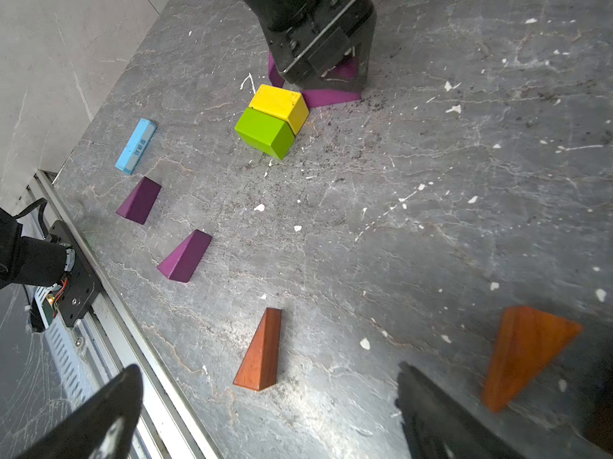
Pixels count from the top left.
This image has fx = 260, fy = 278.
Compute the x-y correction (tool frame, no approach) needed to point the gripper at the light-blue bar.
220mm to the left / 17mm up
how much do i slide the jaws over and up or down so they're lined up on the yellow brick at pixel (280, 105)
3mm to the right / 76mm up
With depth held fixed, what translation aligns the gripper with the green brick at pixel (264, 132)?
14mm to the left / 52mm up
Is the gripper's aim off the brown wedge at pixel (260, 349) by no more than 43mm? True or false?
False
Project the fingertip-to-light-blue bar vector onto the approach axis: how long is it?
352mm
How far must the fingertips go to be at the orange wedge at pixel (525, 354)?
146mm
